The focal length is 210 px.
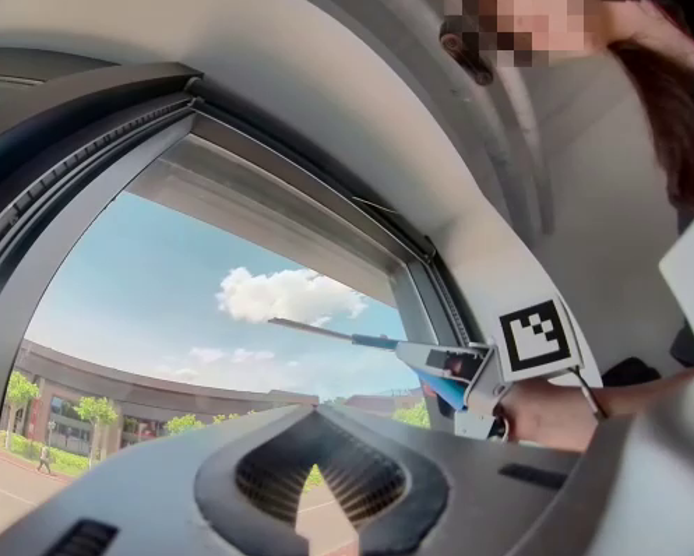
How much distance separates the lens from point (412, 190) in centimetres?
66.0

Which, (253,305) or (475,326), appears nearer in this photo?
(253,305)

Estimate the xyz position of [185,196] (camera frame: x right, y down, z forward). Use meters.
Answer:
(-0.325, -0.180, 0.347)

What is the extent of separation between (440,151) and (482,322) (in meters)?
0.508

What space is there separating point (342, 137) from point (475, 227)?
1.734ft

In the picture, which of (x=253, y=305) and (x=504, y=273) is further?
(x=504, y=273)

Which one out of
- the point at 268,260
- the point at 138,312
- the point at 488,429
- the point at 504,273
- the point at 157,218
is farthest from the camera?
the point at 504,273

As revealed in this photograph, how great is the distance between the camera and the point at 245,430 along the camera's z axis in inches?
2.44

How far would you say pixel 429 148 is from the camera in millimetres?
555

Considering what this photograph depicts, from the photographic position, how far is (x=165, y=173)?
31.6 centimetres

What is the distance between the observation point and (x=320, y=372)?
0.415 m

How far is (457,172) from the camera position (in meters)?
0.625

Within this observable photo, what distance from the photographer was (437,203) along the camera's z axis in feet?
2.331

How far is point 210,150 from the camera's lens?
1.199ft

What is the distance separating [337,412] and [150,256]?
0.383 m

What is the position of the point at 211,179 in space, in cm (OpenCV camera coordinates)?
(-28.7, -22.7, 38.7)

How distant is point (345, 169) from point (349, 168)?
0.097 meters

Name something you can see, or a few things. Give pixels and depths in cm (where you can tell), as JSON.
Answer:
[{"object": "squeegee", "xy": [430, 358], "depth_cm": 21.7}, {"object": "person", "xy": [673, 101]}]
